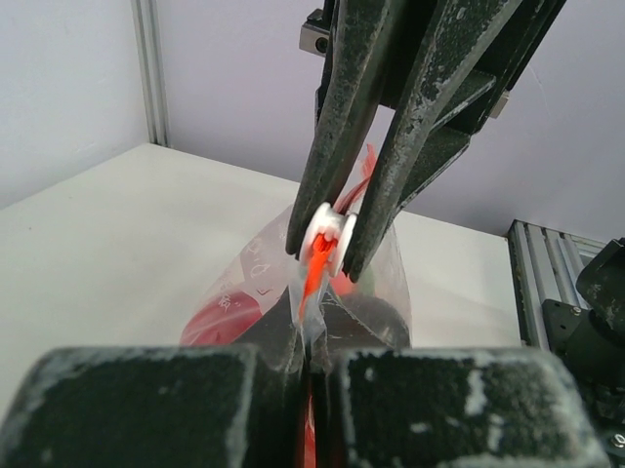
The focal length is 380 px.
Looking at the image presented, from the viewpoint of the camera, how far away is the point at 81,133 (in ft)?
2.079

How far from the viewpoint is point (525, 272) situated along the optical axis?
1.794 feet

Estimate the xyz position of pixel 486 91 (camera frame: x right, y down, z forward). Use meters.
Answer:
(0.055, -0.046, 0.122)

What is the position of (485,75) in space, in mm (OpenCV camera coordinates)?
(55, -51, 122)

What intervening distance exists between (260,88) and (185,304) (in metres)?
0.442

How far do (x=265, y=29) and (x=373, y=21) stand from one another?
638mm

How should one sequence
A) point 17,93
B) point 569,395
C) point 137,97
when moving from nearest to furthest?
1. point 569,395
2. point 17,93
3. point 137,97

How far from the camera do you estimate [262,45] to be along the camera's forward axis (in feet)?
2.151

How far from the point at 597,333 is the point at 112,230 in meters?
0.583

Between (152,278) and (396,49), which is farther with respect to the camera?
(152,278)

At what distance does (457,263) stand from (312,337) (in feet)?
1.663

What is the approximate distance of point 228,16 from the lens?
2.125 ft

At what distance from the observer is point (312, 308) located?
10.5cm

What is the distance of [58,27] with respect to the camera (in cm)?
55.0

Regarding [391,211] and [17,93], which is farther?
[17,93]

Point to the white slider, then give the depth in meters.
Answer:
(329, 235), 0.090 meters

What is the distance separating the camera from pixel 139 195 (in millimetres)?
599

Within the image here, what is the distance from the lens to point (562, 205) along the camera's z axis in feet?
2.066
